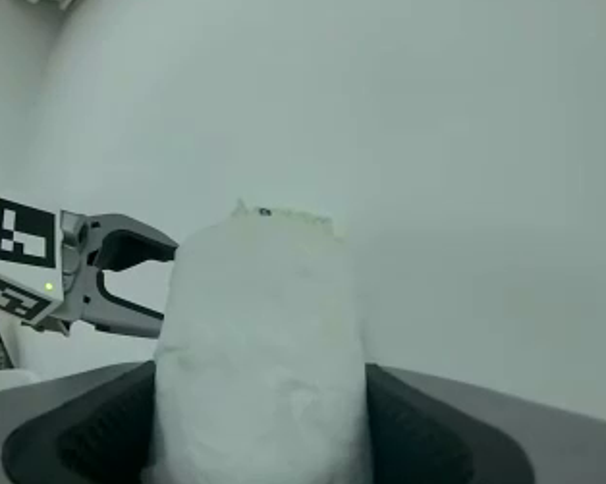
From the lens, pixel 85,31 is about 110.9 cm away.
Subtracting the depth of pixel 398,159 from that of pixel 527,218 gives -7.1 cm.
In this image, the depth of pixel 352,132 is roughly 39.2 cm.
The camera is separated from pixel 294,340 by 8.0 cm.
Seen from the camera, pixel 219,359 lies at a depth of 7.3 cm.
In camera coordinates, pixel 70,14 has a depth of 147.3 cm.
